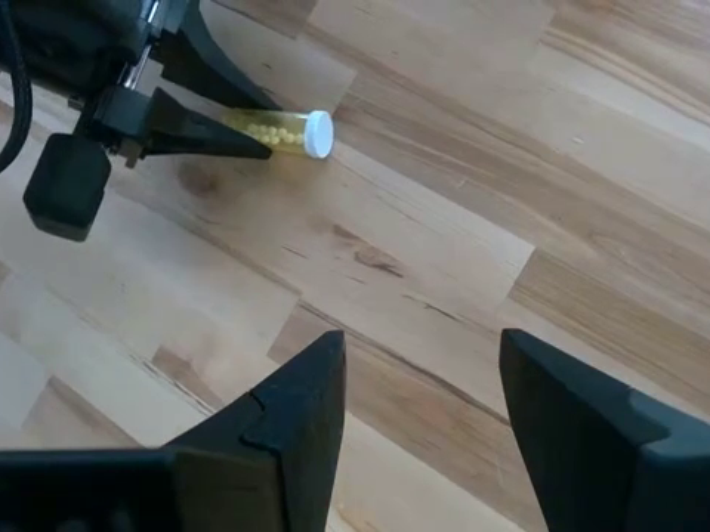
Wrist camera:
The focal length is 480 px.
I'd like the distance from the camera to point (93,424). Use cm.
Approx. 30.7 centimeters

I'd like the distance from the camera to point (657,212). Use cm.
Approx. 24.3 centimeters

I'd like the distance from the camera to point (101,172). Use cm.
Approx. 22.6 centimeters

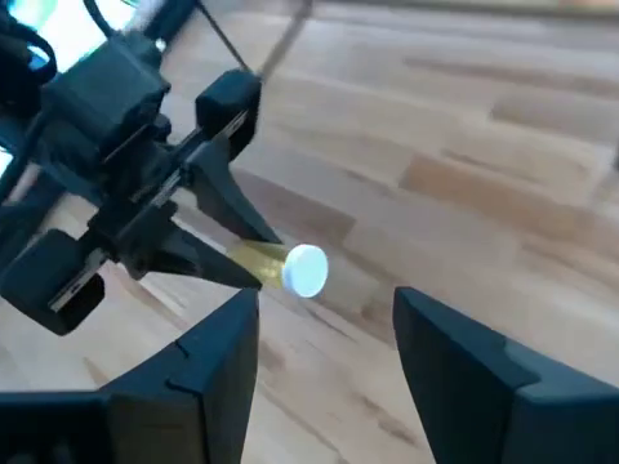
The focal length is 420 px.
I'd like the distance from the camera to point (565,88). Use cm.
Approx. 37.2 centimeters

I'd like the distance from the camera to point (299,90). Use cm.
Approx. 50.0 centimeters

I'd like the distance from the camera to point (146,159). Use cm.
Approx. 22.5 centimeters

